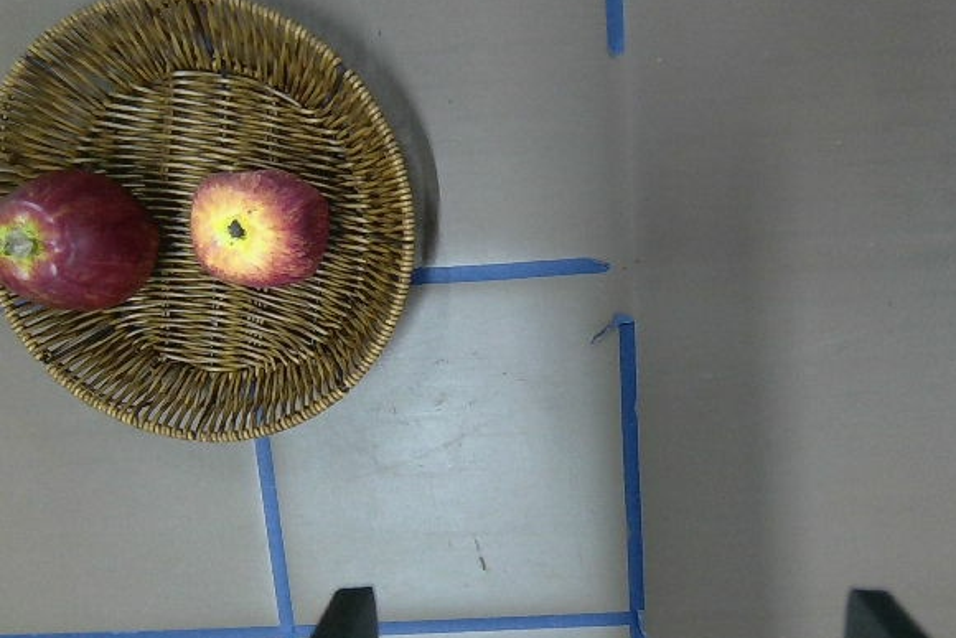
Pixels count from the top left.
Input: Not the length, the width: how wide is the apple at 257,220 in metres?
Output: 0.070 m
